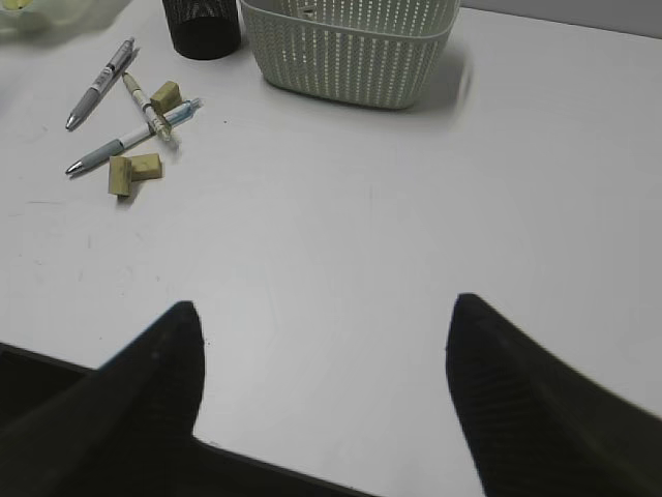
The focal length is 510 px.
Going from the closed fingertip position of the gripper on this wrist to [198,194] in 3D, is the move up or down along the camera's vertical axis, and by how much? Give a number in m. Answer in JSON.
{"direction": "up", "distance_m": 0.056}

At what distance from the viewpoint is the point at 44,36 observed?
586mm

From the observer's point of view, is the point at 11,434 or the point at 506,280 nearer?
the point at 11,434

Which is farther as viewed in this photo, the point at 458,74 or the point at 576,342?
the point at 458,74

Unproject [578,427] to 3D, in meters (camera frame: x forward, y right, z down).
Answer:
(0.069, 0.033, 0.027)

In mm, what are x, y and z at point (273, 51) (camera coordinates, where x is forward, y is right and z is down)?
(495, -58, -173)

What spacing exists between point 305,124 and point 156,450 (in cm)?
44.0

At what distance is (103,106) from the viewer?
0.516 metres

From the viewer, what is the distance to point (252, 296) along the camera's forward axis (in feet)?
1.266

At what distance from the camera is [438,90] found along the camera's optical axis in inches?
21.50

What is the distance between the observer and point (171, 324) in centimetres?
10.2

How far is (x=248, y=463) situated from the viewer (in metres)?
0.321

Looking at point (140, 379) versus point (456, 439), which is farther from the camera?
point (456, 439)

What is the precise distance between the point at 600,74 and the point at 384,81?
263 mm

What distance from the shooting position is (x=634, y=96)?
21.41 inches

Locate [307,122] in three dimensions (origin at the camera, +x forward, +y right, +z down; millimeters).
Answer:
(509, -26, -107)

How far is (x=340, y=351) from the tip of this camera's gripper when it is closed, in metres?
0.247

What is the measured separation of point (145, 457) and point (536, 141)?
489 millimetres

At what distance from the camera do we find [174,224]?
0.427 meters

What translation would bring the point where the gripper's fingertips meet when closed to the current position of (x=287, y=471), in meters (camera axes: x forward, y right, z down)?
(0.194, -0.027, 0.124)

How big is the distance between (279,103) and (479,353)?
461mm

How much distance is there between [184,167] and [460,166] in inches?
10.08

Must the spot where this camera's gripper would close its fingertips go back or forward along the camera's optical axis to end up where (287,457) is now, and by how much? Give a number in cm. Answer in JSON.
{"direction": "forward", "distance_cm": 19.7}

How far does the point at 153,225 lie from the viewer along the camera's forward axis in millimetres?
426

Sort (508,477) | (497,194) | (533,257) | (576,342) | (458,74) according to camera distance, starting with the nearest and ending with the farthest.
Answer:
(508,477)
(576,342)
(533,257)
(497,194)
(458,74)

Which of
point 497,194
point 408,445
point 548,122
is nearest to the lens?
point 408,445

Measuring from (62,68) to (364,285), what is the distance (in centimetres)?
41.4
